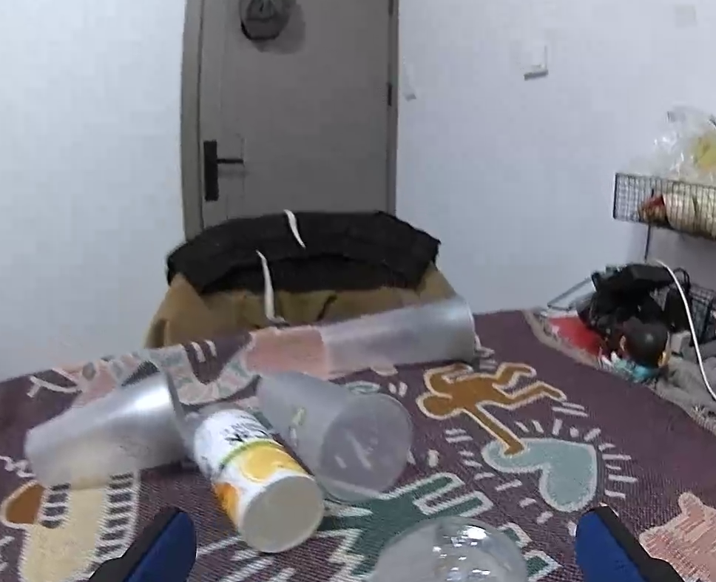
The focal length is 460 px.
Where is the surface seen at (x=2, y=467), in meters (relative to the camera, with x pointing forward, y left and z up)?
(0.328, 0.361, -0.152)

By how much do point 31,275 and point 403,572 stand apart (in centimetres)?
182.8

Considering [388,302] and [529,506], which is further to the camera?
[388,302]

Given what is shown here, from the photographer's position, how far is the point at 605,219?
985 millimetres

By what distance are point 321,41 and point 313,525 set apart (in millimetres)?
1851

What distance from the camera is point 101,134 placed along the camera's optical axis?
144.9cm

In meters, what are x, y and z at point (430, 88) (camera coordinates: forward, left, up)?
(1.627, -0.262, 0.793)

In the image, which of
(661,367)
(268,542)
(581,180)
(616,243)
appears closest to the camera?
(268,542)

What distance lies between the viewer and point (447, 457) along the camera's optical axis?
0.378m

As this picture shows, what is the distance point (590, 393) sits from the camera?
19.10 inches

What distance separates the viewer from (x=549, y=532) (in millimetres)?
276

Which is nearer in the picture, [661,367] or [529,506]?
[529,506]

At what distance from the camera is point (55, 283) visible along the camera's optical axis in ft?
4.878

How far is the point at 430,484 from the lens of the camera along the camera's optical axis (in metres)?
0.343

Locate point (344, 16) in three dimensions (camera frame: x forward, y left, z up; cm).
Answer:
(168.7, 7.3, 117.9)

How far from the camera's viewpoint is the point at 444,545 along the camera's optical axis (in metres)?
0.151

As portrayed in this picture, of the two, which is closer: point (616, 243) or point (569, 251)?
point (616, 243)

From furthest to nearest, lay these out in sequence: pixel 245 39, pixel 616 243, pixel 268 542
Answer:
pixel 245 39
pixel 616 243
pixel 268 542

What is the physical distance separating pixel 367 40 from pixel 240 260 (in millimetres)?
1445

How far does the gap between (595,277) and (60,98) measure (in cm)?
179.3

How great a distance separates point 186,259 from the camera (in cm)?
74.3

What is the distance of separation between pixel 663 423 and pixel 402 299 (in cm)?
47.7

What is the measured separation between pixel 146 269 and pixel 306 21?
117.4cm
